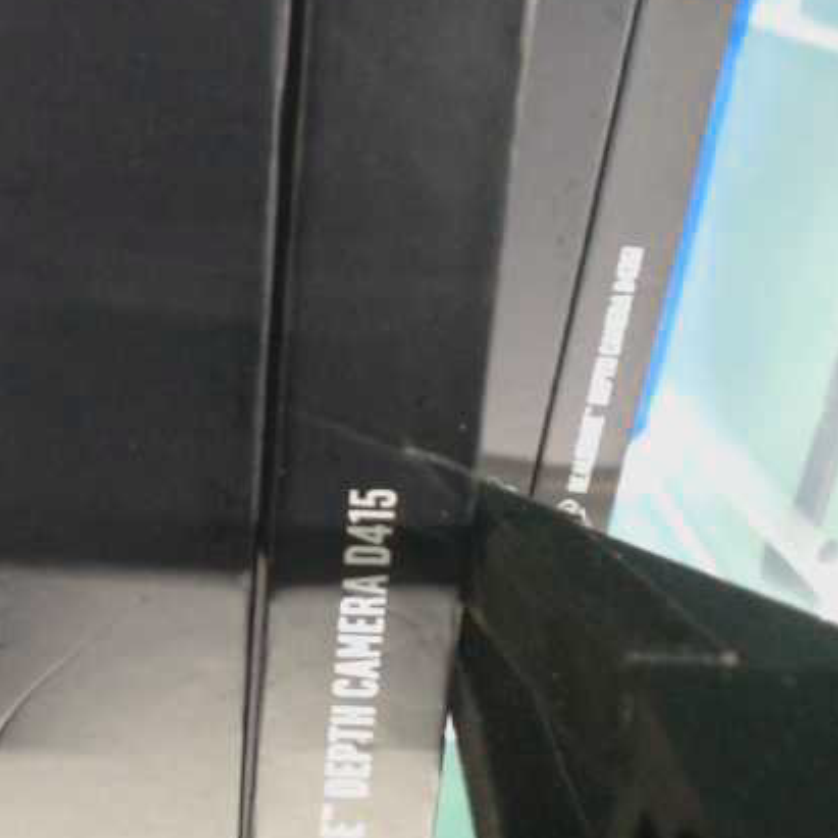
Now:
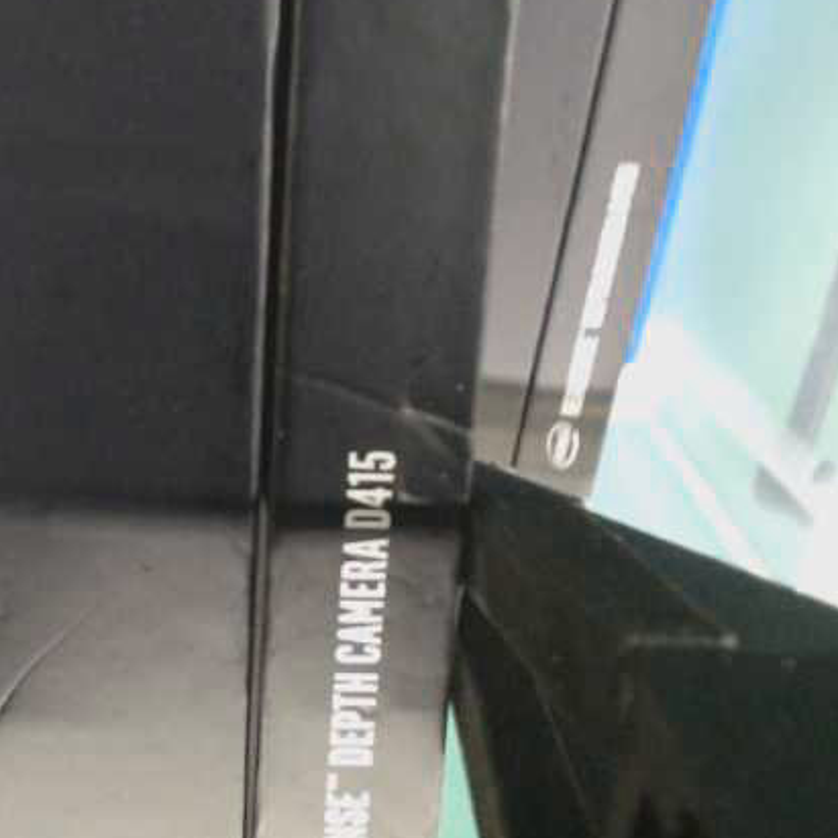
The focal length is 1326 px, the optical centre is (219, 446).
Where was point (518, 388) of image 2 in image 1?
[526, 464]
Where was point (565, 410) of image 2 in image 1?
[573, 487]
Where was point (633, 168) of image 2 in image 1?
[637, 250]
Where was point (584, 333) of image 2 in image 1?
[590, 411]
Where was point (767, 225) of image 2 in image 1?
[772, 304]
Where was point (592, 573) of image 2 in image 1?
on the gripper
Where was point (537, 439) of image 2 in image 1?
hidden
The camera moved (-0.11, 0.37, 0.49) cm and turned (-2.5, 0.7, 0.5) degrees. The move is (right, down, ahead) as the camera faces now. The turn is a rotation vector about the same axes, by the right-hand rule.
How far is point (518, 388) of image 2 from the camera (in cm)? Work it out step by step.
In image 1: (526, 464)
Lens distortion: small
Corrected for the turn = (526, 464) rotated by (2.5, -0.7, -0.5) degrees = (509, 404)
Disparity in y = 404 - 388 = 16 px
Pixels from centre = 404 - 446 = -42 px
Depth = (focal length * move down - pixels from centre * move ahead) / disparity = (1326 * 0.37 - (-42) * 0.49) / 16 = (490.62 - (-20.58)) / 16 = 511.2 / 16 = 31.9 cm
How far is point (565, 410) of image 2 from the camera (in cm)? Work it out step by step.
In image 1: (573, 487)
Lens distortion: small
Corrected for the turn = (573, 487) rotated by (2.5, -0.7, -0.5) degrees = (556, 426)
Disparity in y = 426 - 410 = 16 px
Pixels from centre = 426 - 446 = -20 px
Depth = (focal length * move down - pixels from centre * move ahead) / disparity = (1326 * 0.37 - (-20) * 0.49) / 16 = (490.62 - (-9.8)) / 16 = 500.42 / 16 = 31.3 cm
